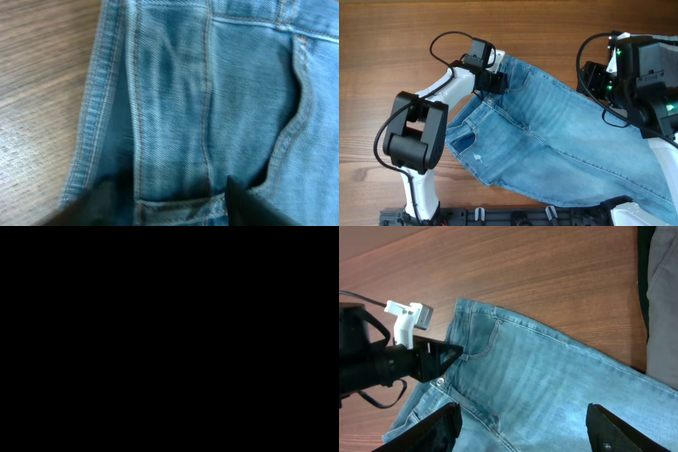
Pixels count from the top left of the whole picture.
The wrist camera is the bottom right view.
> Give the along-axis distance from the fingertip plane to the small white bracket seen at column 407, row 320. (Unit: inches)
9.0 inches in the pointing direction.
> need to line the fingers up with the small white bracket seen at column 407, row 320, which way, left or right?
It's left for the small white bracket seen at column 407, row 320.
